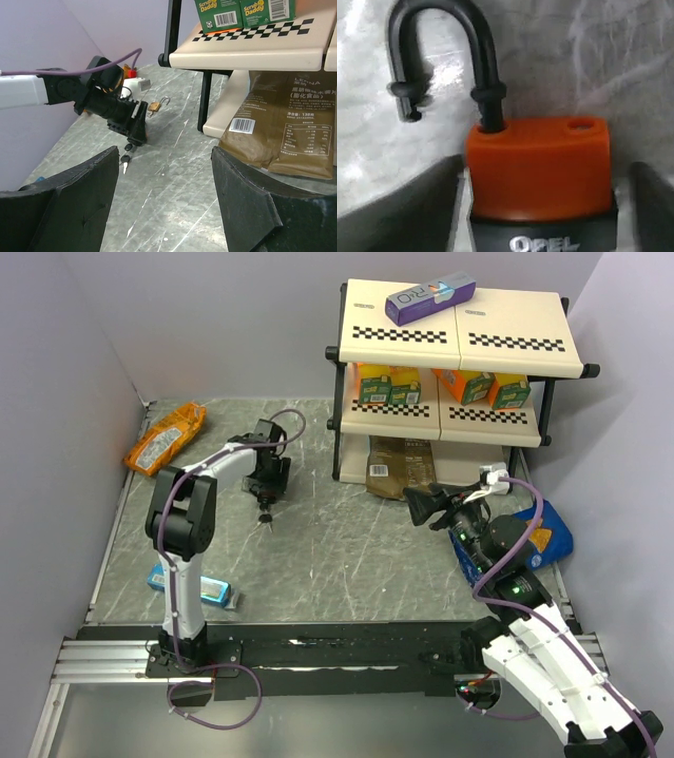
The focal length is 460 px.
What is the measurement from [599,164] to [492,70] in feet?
0.131

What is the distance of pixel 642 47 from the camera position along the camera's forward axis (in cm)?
12.9

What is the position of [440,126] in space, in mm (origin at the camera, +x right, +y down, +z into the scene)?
(-20, 0, 153)

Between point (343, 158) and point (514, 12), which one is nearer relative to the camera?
point (514, 12)

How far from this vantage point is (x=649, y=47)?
12.8cm

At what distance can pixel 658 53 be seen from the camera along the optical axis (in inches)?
5.07

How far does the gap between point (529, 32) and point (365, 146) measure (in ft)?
0.230

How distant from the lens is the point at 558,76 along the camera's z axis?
0.138m

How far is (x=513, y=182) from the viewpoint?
133 millimetres

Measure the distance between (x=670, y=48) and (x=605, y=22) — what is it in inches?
0.80

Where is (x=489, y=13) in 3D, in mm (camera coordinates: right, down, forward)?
(-4, -32, 131)

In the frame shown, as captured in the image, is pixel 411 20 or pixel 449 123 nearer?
pixel 411 20

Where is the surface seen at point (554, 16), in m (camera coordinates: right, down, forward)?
(0.014, -0.031, 0.129)

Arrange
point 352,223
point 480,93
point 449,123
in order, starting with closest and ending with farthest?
point 352,223, point 480,93, point 449,123

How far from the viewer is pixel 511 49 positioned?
136 mm

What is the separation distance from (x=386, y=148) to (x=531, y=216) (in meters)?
0.056

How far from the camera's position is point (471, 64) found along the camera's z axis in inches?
5.52

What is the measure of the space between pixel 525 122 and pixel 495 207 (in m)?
0.027

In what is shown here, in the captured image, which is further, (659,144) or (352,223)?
(659,144)

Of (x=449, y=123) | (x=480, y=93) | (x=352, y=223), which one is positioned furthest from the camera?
(x=449, y=123)

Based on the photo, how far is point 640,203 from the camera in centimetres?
12.1

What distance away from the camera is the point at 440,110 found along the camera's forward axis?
0.150 meters
